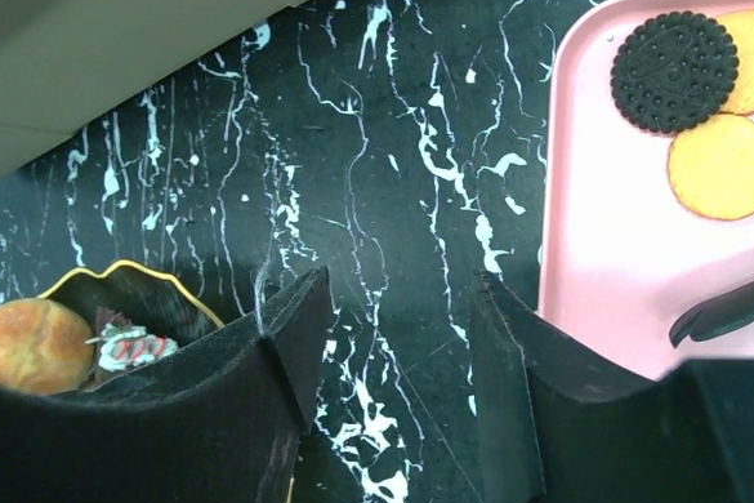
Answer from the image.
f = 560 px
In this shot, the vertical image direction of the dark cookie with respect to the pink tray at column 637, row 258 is up.
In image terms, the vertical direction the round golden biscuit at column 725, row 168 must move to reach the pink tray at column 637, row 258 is down.
